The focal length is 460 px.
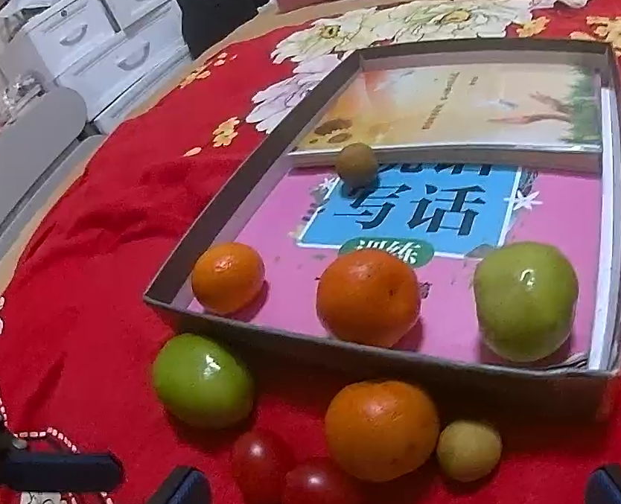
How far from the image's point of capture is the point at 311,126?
344mm

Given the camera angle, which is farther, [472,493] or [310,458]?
[310,458]

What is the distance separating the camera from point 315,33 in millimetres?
529

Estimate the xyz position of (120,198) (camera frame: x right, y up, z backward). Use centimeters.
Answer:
(-18.4, 5.7, -41.4)

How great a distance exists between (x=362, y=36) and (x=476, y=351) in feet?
1.374

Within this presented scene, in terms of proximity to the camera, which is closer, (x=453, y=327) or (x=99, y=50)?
(x=453, y=327)

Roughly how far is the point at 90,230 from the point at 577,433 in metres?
0.431

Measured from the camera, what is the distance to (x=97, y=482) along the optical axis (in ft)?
0.534

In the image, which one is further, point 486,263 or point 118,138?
point 118,138

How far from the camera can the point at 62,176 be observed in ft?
3.874

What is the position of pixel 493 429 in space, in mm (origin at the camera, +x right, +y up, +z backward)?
(61, -60, -137)

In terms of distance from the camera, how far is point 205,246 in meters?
0.271

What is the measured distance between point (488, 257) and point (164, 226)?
279 mm

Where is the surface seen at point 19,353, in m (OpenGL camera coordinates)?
(-0.245, -0.068, -0.317)

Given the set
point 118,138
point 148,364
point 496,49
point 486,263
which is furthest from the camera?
point 118,138

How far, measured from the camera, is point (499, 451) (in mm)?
134

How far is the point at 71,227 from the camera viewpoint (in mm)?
429

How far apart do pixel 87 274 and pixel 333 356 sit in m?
0.282

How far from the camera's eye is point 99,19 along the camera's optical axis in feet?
4.118

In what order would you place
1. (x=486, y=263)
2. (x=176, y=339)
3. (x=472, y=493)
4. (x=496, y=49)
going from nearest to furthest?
1. (x=472, y=493)
2. (x=486, y=263)
3. (x=176, y=339)
4. (x=496, y=49)

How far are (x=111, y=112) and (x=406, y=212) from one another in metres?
1.361

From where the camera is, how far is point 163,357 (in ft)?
0.680

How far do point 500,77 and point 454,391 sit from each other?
0.861ft
